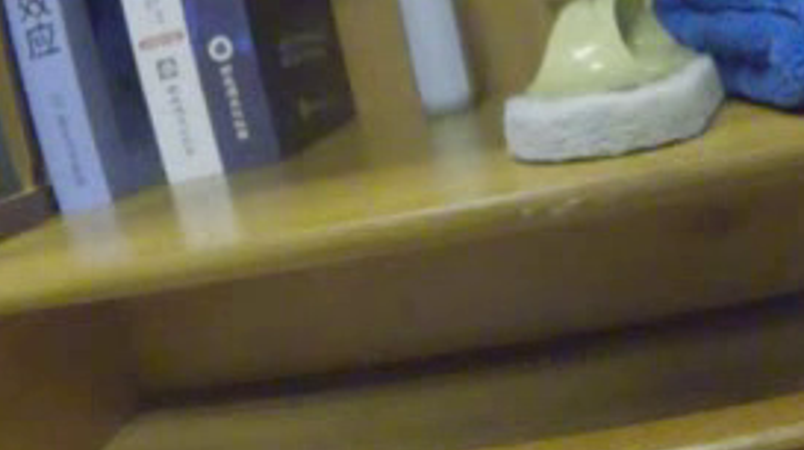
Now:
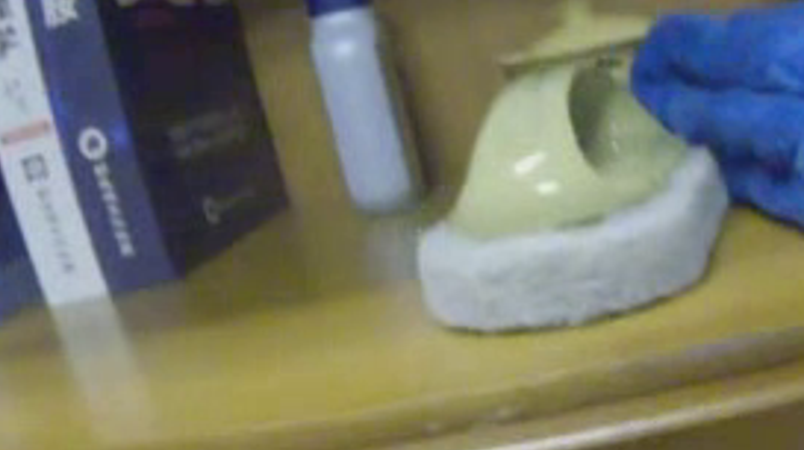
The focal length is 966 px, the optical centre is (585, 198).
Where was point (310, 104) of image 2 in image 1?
[389, 26]
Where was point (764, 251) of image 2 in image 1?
[747, 119]
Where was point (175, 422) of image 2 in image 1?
[337, 218]
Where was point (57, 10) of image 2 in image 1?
out of view
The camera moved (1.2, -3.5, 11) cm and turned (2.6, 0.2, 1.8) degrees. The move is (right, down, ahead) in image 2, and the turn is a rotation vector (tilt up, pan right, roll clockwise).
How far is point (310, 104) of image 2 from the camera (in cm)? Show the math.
In image 1: (389, 26)
Lens distortion: too large to triangulate
Estimated depth ~ 52.3 cm
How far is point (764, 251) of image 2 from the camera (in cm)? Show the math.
In image 1: (747, 119)
Lens distortion: too large to triangulate
Estimated depth ~ 24.3 cm
